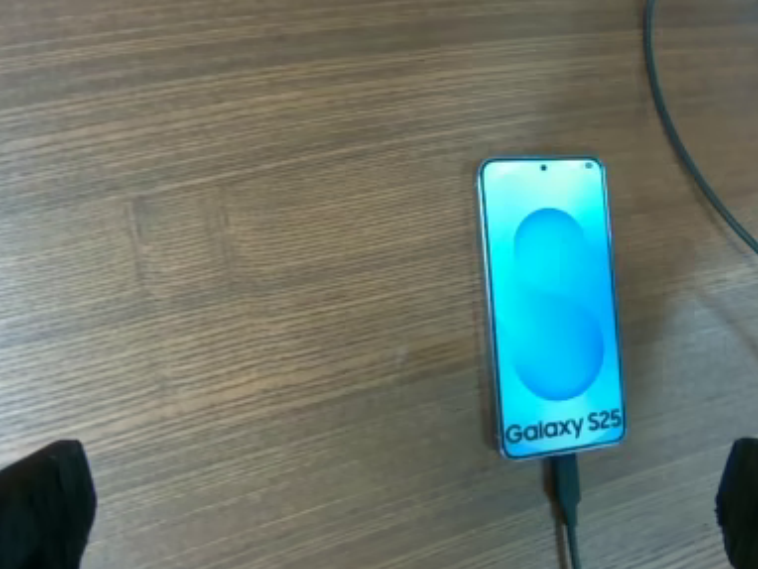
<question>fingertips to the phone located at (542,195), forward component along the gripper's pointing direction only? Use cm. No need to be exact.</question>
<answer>23 cm</answer>
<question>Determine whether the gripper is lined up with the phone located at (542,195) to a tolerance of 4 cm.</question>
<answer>No</answer>
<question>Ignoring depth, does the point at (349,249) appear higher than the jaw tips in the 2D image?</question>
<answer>Yes</answer>
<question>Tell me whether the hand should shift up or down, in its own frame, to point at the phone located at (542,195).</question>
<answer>Down</answer>
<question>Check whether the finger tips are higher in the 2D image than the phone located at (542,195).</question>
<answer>No</answer>
